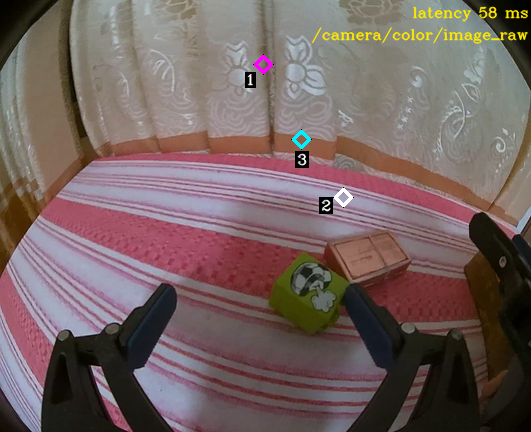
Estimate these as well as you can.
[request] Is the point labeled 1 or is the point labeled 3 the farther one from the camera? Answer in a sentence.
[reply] Between the point labeled 1 and the point labeled 3, the greater distance from the camera belongs to the point labeled 3.
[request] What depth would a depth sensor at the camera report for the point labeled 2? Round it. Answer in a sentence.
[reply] The point labeled 2 sits 23 centimeters from the camera.
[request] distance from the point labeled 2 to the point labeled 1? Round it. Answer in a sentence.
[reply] distance from the point labeled 2 to the point labeled 1 is roughly 19 centimeters
